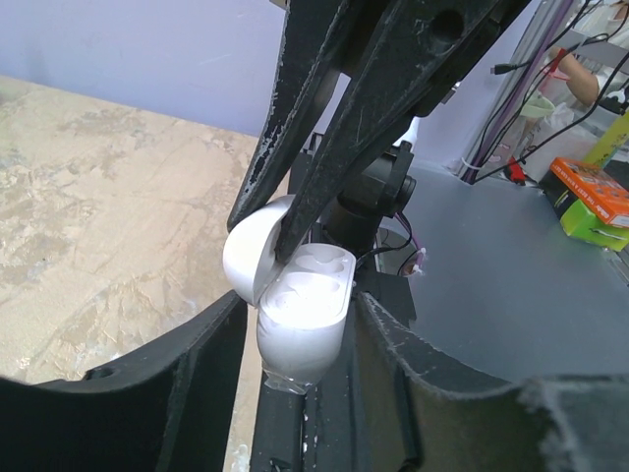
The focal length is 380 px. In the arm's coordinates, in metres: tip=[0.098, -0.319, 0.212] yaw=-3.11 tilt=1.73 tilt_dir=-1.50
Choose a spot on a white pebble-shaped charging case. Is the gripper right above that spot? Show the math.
White pebble-shaped charging case: pixel (300, 297)
Going straight down, the gripper lands at: (299, 302)
Gap right in the image ≈ -0.005 m
Gap up in the image ≈ -0.026 m
Image right, in the arm's axes = (cos(yaw), sin(yaw)) = (cos(-3.11), sin(-3.11)) = (-1.000, -0.032)
Image up, in the arm's axes = (-sin(yaw), cos(yaw)) = (0.032, -1.000)
Move = gap right × image right + gap up × image up = -0.005 × (-1.000, -0.032) + (-0.026) × (0.032, -1.000) = (0.004, 0.026) m
Goal = tip + move = (0.098, -0.319) + (0.004, 0.026) = (0.102, -0.293) m
Distance to move = √(0.004² + 0.026²) = 0.026 m
Lined up (within 0.02 m)? 0.026 ≥ 0.02, so no
